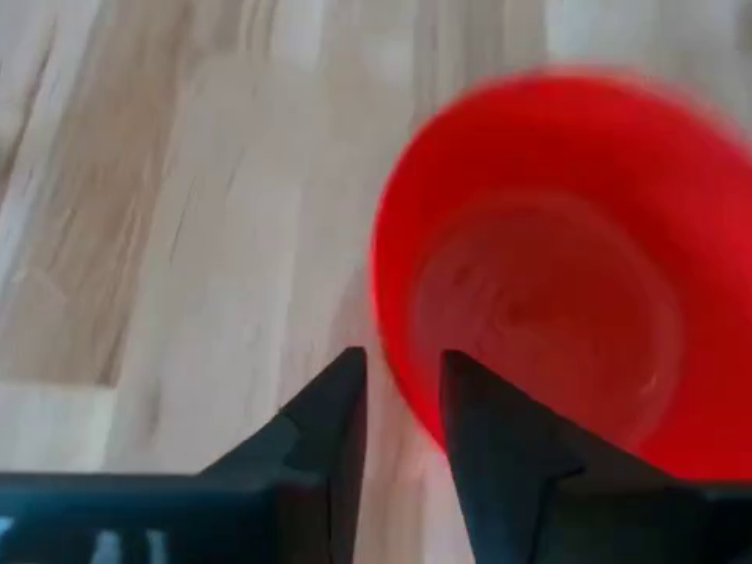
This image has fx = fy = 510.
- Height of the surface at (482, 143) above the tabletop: 3.6 centimeters
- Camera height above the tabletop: 13.5 centimeters
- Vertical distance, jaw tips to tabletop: 2.7 centimeters
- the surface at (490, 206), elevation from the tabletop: 2.0 centimeters
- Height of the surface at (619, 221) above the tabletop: 2.2 centimeters
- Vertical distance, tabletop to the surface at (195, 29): 0.0 centimeters
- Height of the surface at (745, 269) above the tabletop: 3.5 centimeters
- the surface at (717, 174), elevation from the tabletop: 4.2 centimeters
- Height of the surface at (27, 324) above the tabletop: 0.0 centimeters
